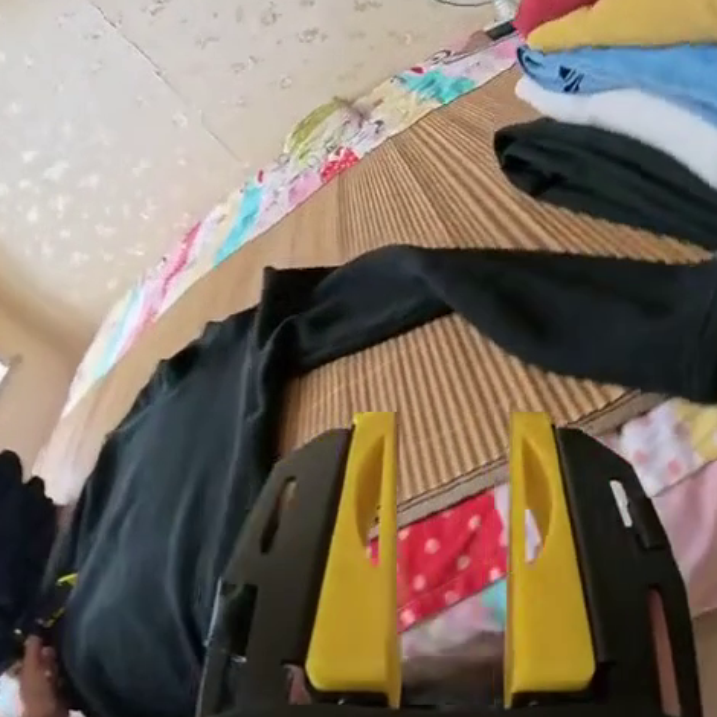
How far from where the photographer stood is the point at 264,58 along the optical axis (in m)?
1.449

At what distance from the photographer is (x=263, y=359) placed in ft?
1.498

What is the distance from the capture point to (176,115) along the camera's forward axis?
154.0cm

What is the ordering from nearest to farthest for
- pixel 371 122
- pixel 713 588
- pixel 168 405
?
pixel 713 588
pixel 168 405
pixel 371 122

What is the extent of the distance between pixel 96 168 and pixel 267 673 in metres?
2.107

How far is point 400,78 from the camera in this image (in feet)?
4.710

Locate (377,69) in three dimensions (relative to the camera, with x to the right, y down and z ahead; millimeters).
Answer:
(24, -1117, 1493)

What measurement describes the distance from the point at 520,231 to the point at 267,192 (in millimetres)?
1142

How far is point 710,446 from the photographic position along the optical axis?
17.7cm

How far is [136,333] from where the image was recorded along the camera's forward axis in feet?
4.156

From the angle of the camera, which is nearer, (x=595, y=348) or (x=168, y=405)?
(x=595, y=348)

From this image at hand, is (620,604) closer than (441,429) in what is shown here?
Yes

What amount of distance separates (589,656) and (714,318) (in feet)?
0.750

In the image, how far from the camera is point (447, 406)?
0.978 ft

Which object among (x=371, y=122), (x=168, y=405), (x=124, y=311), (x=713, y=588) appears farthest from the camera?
(x=124, y=311)

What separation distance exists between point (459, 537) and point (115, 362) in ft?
4.256

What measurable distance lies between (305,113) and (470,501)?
1.725 meters

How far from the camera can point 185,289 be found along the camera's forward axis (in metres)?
1.156

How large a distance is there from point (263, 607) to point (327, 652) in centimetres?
1.5

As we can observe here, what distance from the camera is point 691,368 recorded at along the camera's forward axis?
7.49 inches

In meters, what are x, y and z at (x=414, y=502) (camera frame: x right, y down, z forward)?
(0.034, 0.092, 0.264)

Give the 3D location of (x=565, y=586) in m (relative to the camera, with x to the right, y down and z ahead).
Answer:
(0.035, 0.039, 0.061)
